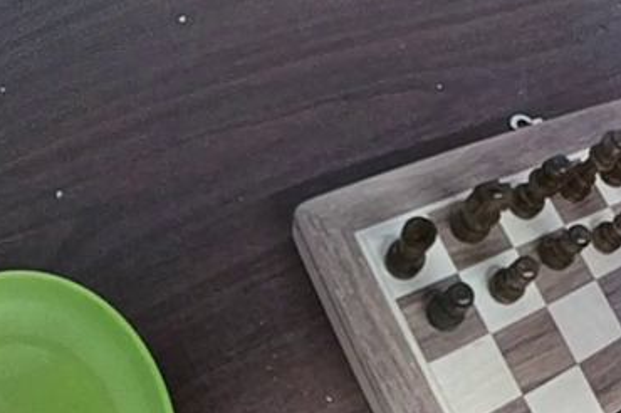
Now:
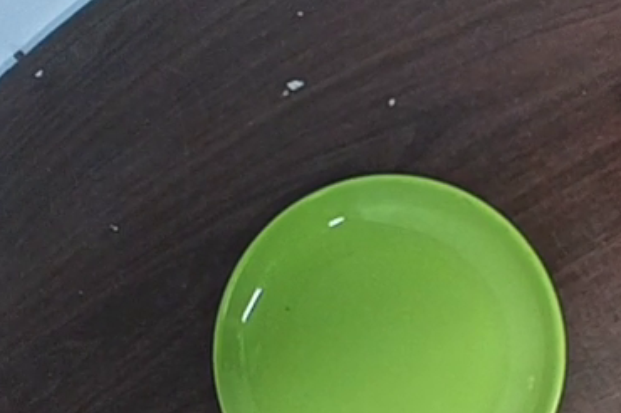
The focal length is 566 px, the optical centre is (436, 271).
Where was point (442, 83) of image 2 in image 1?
[108, 178]
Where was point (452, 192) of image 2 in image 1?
[86, 295]
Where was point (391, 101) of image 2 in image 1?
[59, 193]
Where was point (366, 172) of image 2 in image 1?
[25, 264]
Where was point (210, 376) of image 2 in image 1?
out of view
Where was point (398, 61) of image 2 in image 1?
[74, 151]
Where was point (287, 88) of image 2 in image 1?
out of view
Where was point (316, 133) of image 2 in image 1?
out of view
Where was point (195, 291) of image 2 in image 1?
out of view
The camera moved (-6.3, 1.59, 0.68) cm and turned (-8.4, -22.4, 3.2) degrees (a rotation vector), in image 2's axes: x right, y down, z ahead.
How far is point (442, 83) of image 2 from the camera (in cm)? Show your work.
Match in image 1: (108, 178)
Lens distortion: too large to triangulate
Estimated depth ≈ 26.8 cm
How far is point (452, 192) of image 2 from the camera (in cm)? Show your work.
Match in image 1: (86, 295)
Lens distortion: too large to triangulate
Estimated depth ≈ 23.6 cm
